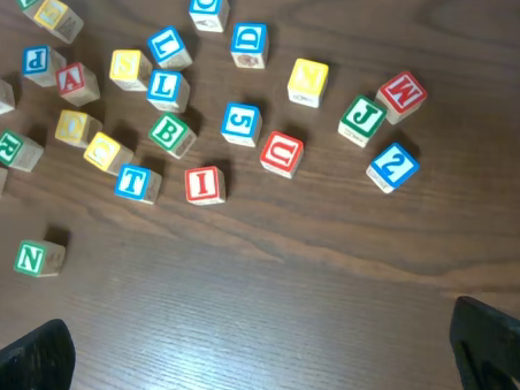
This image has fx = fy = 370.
<question>Would you say the yellow block at pixel 310,76 is left or right of the gripper?</question>
<answer>Right</answer>
<question>What's the forward offset of the red-faced cube at pixel 204,183 from the fingertips along the tool axis?</question>
<answer>Roughly 9.5 inches</answer>
<question>so is the red-faced cube at pixel 204,183 left of the tool tip or what
Return a boolean.</question>
<answer>True</answer>
<question>How much reach is still needed along the approach axis to get level with the yellow block at pixel 310,76?</question>
<answer>Roughly 11.0 inches</answer>
